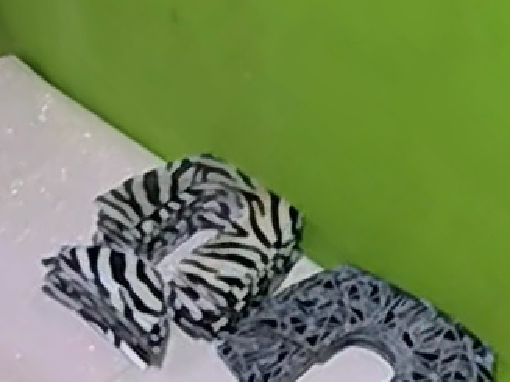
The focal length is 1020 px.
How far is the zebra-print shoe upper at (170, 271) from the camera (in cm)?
88.7
